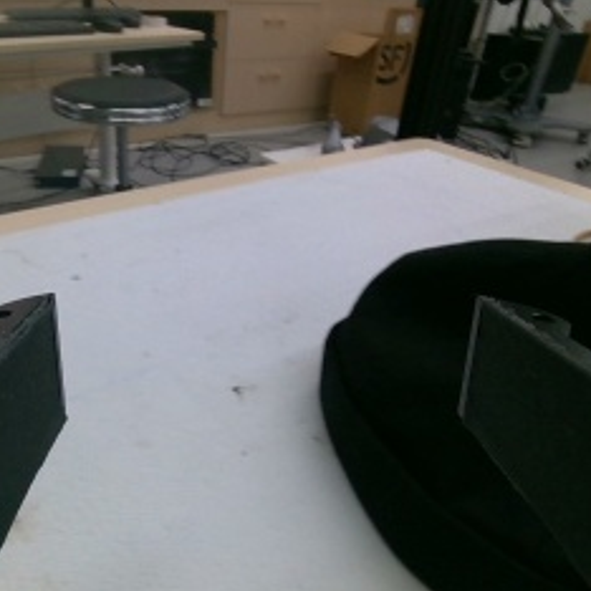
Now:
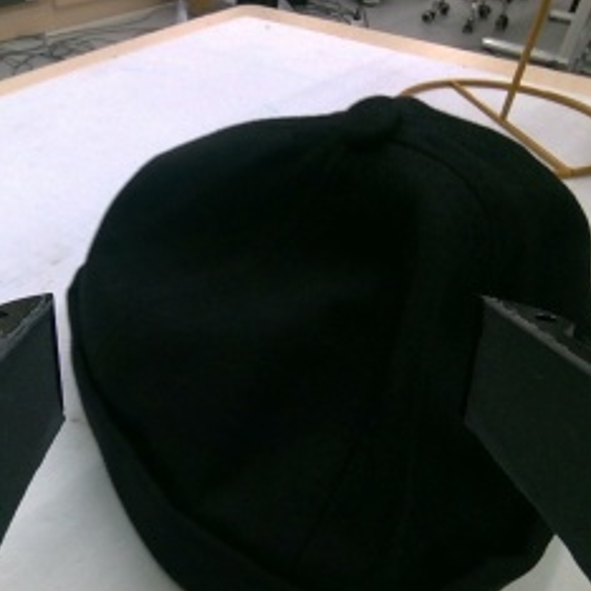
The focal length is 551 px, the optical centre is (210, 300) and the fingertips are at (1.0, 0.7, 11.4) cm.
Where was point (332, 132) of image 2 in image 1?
[581, 254]
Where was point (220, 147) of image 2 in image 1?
[477, 253]
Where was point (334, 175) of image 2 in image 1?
[579, 287]
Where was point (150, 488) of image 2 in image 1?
[407, 485]
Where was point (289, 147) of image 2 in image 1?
[541, 260]
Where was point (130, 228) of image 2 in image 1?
[389, 301]
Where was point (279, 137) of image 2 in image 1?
[532, 252]
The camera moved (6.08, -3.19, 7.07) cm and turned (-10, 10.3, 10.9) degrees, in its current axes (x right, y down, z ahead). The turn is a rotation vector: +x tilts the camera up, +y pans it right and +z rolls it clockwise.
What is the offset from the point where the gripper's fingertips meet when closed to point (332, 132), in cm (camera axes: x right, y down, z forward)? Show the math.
Same point in image 1: (581, 254)
Lens distortion: small
Corrected for the turn = (581, 254) rotated by (10, -10.3, -10.9) degrees = (440, 107)
Parallax in x = 440 − 332 = 108 px
Pixels from centre = 440 − 210 = 230 px
Depth = (focal length × move right − pixels from centre × move ahead) ÷ parallax = (551 × 6.08 − 230 × 7.07) ÷ 108 = (3350.08 − 1626.1) ÷ 108 = 1723.98 ÷ 108 = 16.0 cm
Right of the camera = (x − centre x) × depth ÷ focal length = (332 − 210) × 16.0 ÷ 551 = 3.5 cm
Down from the camera = (y − centre y) × depth ÷ focal length = (132 − 300) × 16.0 ÷ 551 = -4.9 cm
From the fingertips = (right, down, depth) − fingertips = (3.5, -4.9, 16.0) − (1.0, 0.7, 11.4) = (2.5, -5.6, 4.6) cm
Is that point where the fingertips would close? no
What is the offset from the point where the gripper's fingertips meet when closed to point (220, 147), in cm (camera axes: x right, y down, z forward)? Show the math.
Same point in image 1: (477, 253)
Lens distortion: small
Corrected for the turn = (477, 253) rotated by (10, -10.3, -10.9) degrees = (349, 121)
Parallax in x = 349 − 220 = 129 px
Pixels from centre = 349 − 210 = 139 px
Depth = (focal length × move right − pixels from centre × move ahead) ÷ parallax = (551 × 6.08 − 139 × 7.07) ÷ 129 = (3350.08 − 982.73) ÷ 129 = 2367.35 ÷ 129 = 18.4 cm
Right of the camera = (x − centre x) × depth ÷ focal length = (220 − 210) × 18.4 ÷ 551 = 0.3 cm
Down from the camera = (y − centre y) × depth ÷ focal length = (147 − 300) × 18.4 ÷ 551 = -5.1 cm
From the fingertips = (right, down, depth) − fingertips = (0.3, -5.1, 18.4) − (1.0, 0.7, 11.4) = (-0.7, -5.8, 7.0) cm
Is that point where the fingertips would close? no
